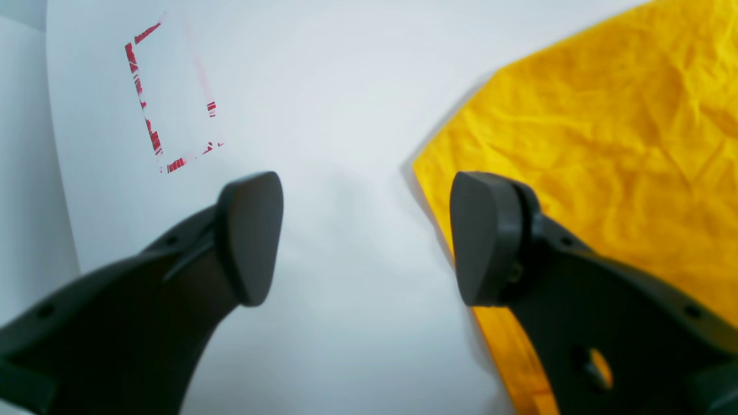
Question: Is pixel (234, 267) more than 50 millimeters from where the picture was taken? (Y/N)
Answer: Y

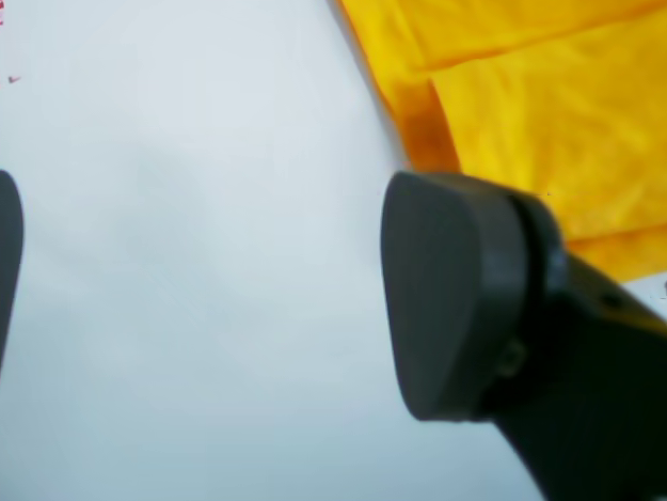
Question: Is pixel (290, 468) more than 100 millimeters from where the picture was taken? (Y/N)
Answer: Y

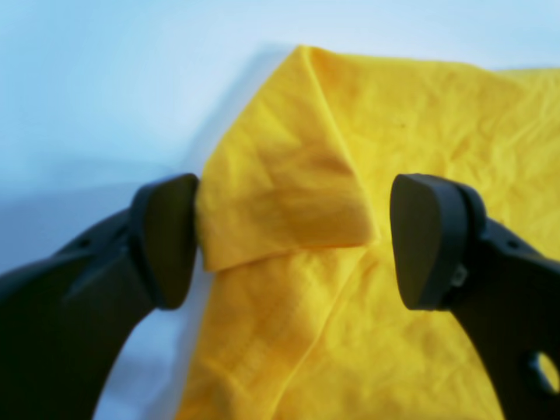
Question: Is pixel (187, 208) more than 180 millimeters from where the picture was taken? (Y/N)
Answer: N

